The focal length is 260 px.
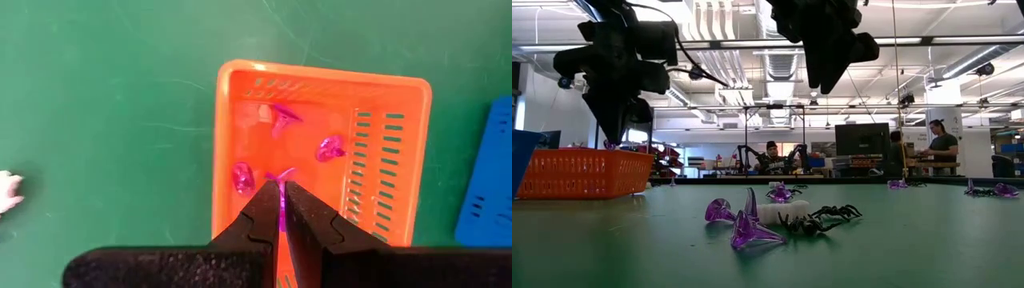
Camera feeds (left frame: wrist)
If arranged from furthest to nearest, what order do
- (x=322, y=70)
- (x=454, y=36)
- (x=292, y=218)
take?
(x=454, y=36) → (x=322, y=70) → (x=292, y=218)

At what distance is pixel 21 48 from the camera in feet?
0.464

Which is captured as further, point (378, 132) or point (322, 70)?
point (378, 132)

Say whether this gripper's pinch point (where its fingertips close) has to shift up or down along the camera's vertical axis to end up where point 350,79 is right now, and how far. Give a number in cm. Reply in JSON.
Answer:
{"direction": "up", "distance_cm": 5.1}

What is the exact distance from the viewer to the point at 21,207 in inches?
6.00

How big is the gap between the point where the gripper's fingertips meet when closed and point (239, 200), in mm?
72

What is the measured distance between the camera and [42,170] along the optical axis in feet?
0.499

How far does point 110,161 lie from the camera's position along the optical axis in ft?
0.524

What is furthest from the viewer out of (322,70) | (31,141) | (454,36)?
(454,36)

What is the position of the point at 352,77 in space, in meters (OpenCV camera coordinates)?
(0.045, -0.033, 0.125)

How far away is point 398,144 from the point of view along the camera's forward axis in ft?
0.490

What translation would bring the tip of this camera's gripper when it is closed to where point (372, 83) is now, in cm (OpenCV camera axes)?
(4.7, -5.0, 1.9)

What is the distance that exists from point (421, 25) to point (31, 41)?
0.256 meters

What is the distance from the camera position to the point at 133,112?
15.9cm

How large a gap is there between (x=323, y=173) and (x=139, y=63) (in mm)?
142

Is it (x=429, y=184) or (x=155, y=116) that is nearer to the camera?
(x=155, y=116)

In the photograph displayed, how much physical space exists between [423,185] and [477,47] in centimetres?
12.0

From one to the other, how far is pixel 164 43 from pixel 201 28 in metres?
0.024

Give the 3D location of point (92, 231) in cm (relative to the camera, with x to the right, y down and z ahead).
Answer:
(-10.5, 5.4, 16.3)

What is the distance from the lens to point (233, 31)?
0.165 metres

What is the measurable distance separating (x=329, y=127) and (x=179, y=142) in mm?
103

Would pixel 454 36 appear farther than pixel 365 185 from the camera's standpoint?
Yes

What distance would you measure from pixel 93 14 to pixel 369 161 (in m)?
0.191

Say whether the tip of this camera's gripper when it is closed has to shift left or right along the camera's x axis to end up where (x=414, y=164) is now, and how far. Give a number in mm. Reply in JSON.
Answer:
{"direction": "right", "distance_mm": 75}

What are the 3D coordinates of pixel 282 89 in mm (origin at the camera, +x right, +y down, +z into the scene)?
(14, -31, 142)

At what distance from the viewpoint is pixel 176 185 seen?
170 mm

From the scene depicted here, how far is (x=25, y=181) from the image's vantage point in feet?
0.495
